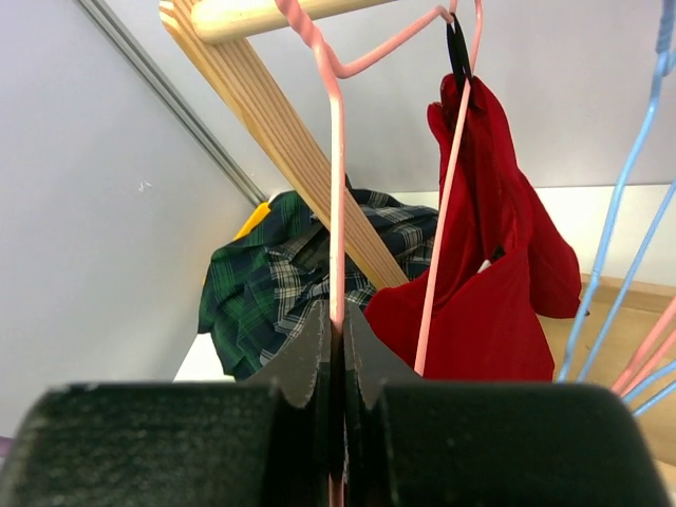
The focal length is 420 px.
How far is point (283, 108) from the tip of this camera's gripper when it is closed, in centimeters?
27.2

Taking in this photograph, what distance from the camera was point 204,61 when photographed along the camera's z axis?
299mm

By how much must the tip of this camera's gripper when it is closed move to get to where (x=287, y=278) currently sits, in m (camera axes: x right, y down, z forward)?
(-0.091, 0.015, 0.556)

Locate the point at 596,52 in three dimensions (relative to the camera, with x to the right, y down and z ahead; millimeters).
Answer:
(331, -268, 532)

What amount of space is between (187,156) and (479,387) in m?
0.988

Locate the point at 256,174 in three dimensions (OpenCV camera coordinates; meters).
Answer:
(-0.215, -0.208, 1.034)

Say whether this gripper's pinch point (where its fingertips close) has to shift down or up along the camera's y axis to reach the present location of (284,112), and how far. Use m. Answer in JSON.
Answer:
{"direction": "up", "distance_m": 0.150}

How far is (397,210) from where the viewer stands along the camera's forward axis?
27.13 inches

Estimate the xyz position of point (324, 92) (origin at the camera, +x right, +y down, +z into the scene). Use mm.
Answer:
(-31, -296, 737)

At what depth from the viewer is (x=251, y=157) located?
3.208ft

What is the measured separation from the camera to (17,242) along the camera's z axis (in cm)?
65.9

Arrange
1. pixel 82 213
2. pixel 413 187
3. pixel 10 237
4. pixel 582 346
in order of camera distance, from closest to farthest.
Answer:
pixel 582 346, pixel 10 237, pixel 82 213, pixel 413 187

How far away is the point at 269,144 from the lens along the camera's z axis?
362mm

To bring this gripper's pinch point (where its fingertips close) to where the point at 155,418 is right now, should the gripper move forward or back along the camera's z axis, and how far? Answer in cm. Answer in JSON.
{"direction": "back", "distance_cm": 11.7}

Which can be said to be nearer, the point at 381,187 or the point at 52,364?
the point at 52,364

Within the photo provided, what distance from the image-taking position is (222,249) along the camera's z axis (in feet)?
2.646

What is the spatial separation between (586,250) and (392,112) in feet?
1.302

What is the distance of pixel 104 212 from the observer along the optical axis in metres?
0.774

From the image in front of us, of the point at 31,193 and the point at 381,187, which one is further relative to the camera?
the point at 381,187

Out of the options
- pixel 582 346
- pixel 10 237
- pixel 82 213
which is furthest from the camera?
pixel 82 213

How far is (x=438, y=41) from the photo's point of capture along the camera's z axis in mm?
589

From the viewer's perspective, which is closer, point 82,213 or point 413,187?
point 82,213

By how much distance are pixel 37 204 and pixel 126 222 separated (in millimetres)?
155

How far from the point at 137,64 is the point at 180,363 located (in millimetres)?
627

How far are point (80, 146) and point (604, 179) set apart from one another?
36.20 inches

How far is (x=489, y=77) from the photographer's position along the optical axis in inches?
24.01

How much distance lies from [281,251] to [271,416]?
0.681 m
